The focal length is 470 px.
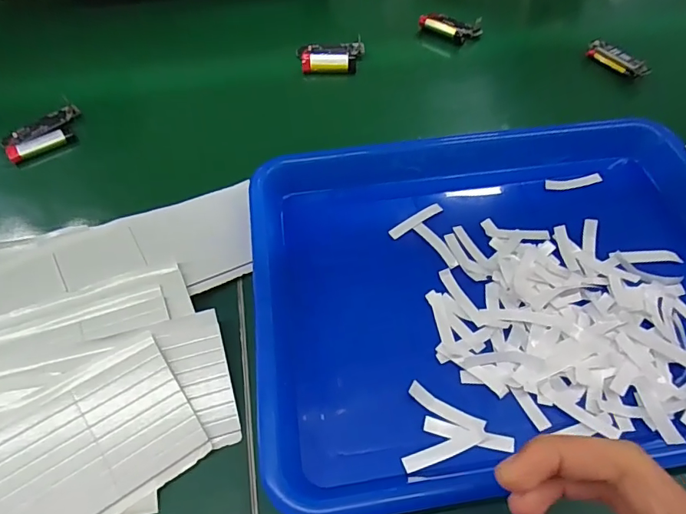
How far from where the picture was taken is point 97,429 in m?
0.253

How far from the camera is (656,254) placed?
33.2 centimetres

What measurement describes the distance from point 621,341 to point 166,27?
3.243 ft

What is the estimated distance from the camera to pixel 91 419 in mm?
254

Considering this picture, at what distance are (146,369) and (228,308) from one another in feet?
0.213

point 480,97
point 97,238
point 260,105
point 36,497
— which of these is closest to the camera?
point 36,497

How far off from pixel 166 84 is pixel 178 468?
0.937 meters

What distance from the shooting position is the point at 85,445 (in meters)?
0.250

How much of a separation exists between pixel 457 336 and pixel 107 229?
0.810 feet

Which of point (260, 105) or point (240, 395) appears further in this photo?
point (260, 105)

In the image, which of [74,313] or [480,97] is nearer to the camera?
[74,313]

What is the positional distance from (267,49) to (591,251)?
0.890 meters

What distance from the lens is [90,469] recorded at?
24.6cm

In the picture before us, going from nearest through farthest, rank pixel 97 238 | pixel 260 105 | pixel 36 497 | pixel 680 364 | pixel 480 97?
1. pixel 36 497
2. pixel 680 364
3. pixel 97 238
4. pixel 480 97
5. pixel 260 105

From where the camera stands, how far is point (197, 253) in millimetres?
322

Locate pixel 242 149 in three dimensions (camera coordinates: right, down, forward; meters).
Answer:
(-0.236, -0.252, 1.117)

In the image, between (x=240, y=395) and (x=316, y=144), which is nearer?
(x=240, y=395)

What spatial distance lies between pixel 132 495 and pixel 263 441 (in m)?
0.075

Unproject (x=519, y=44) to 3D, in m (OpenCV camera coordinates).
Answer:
(0.308, -0.370, 0.825)

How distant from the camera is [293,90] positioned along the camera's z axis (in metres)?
1.080

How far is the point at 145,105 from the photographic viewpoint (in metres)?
1.009

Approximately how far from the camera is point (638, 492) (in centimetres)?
17.0

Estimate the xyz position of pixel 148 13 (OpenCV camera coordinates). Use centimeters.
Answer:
(-37.9, -47.5, 92.4)
